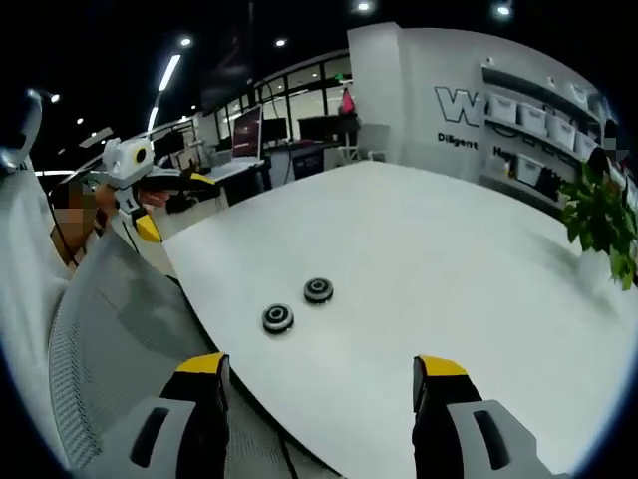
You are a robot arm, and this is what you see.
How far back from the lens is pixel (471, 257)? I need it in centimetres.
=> 35.9 centimetres
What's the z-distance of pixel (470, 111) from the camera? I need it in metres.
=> 1.508 metres
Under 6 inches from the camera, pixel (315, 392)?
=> No
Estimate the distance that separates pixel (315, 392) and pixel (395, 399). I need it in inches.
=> 3.4 inches
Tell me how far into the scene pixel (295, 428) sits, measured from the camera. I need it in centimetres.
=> 15.9 centimetres
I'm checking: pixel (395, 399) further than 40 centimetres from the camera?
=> No
